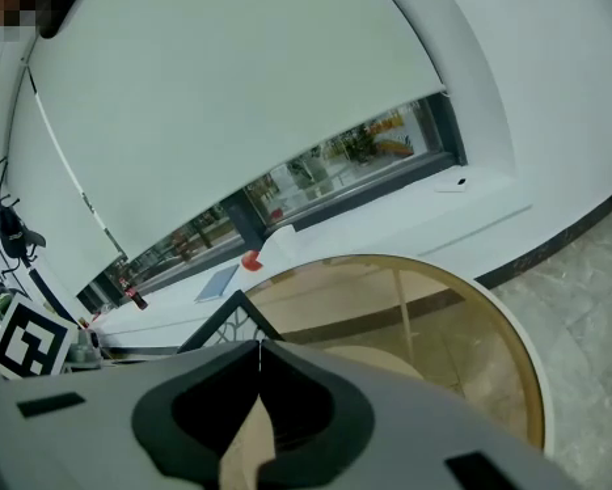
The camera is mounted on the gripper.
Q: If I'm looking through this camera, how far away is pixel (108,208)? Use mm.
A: 741 mm.
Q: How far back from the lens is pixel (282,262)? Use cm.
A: 66.5 cm.
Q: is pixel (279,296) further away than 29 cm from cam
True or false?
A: True.
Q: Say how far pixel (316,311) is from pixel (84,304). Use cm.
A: 304.7 cm.
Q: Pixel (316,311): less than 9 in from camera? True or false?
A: False.
